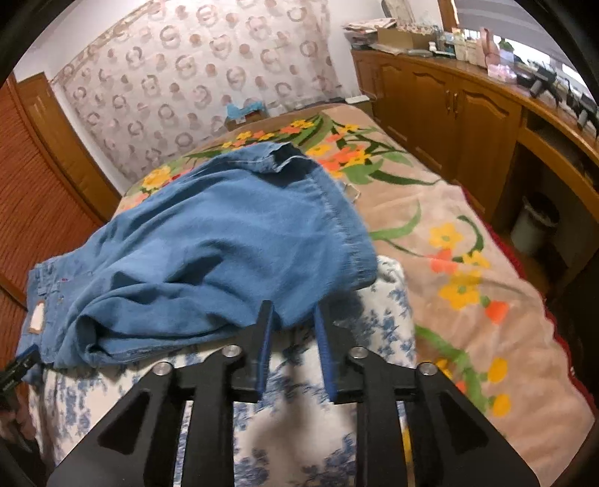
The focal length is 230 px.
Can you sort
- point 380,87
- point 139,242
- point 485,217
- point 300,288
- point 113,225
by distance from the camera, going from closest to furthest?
point 300,288 < point 139,242 < point 113,225 < point 485,217 < point 380,87

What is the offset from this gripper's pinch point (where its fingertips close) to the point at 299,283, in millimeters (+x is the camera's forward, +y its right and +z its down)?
(25, 3, -13)

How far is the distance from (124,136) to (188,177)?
2.007 m

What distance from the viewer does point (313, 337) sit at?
14.4 cm

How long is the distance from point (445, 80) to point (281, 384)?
1.261 m

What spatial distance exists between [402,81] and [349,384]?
61.64 inches

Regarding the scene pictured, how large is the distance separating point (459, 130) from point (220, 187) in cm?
114.3

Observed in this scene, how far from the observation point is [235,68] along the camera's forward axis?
1.349 meters

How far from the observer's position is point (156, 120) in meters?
1.471

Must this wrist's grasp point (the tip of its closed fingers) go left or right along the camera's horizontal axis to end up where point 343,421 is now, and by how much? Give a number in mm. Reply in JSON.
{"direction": "right", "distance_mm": 28}

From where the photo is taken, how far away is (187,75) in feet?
4.214

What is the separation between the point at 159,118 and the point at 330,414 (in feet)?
6.990

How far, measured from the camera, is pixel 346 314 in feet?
0.544

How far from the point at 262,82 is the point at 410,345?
1.923m

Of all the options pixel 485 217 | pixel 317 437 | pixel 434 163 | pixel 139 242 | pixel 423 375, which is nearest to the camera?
pixel 423 375

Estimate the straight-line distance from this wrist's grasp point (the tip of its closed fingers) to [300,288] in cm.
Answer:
2.6

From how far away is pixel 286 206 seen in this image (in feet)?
0.658

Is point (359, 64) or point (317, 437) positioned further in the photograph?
point (359, 64)

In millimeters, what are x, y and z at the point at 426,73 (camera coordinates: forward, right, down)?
(775, 686, -895)

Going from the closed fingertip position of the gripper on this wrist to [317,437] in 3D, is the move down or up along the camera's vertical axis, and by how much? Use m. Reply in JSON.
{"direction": "down", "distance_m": 0.075}

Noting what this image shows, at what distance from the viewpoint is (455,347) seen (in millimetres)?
295

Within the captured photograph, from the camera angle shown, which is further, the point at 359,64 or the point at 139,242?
the point at 359,64

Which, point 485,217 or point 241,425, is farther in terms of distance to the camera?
point 485,217

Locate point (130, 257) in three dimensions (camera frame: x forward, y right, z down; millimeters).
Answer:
(199, -171, 10)

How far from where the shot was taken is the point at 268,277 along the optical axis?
0.520ft

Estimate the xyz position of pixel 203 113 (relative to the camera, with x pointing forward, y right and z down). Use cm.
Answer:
(156.5, -73.7, -111.0)

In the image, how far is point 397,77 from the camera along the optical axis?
103.9 centimetres
